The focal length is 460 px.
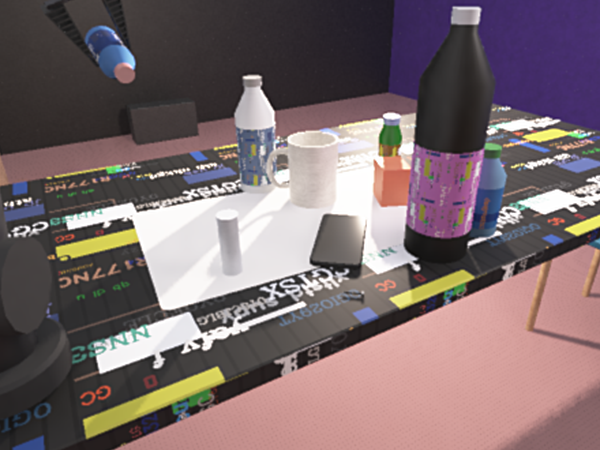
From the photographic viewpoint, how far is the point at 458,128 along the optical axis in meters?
0.525

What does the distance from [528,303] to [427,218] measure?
1507 mm

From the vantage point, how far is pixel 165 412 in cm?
42.7

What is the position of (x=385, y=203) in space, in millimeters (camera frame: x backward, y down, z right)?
(-763, -36, 144)

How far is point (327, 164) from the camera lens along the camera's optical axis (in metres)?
0.736

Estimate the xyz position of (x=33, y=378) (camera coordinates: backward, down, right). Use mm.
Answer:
(-414, 134, -232)

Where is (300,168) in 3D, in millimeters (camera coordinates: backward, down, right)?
(-738, -92, 3)

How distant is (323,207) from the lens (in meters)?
0.769

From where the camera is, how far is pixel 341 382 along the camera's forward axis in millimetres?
1516

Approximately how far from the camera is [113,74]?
2.556 ft

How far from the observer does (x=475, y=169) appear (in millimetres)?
558

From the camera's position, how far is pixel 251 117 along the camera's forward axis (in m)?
0.758

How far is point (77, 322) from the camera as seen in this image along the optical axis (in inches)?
20.73
